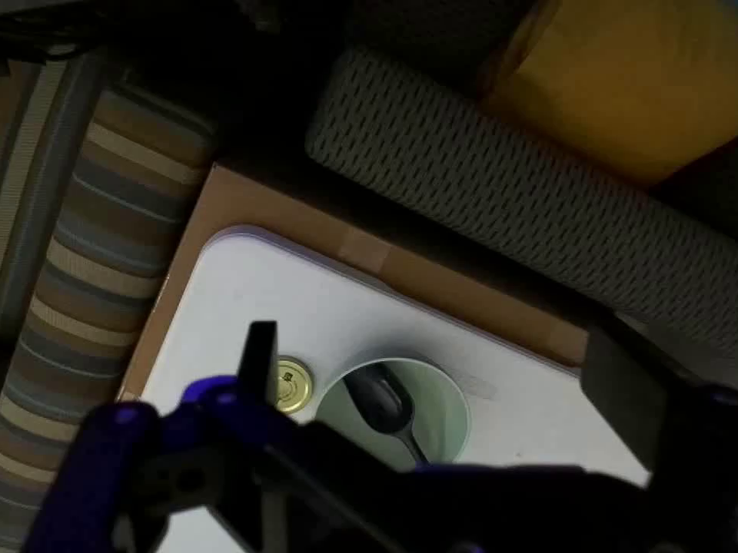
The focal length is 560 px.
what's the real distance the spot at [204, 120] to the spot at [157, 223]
11.9 centimeters.

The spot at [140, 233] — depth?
57.7 centimeters.

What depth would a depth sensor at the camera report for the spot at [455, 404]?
54.3 centimeters.

